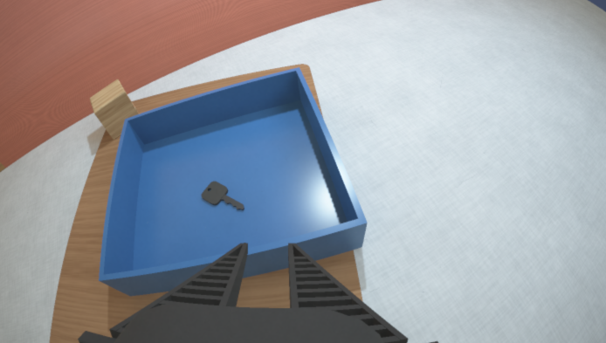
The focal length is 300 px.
A straight line from the tray at (256, 171) to the key at (219, 195) would be 2 inches long.
Straight-line distance, the block at (113, 107) to the point at (16, 339): 13 inches.
Relative to the camera, the tray at (256, 171) sits at a depth of 12 inches.
Measured point to point, the point at (341, 51) and the point at (119, 38) are 20 inches apart.
The point at (339, 25) and the point at (292, 176) sit about 13 inches from each other.
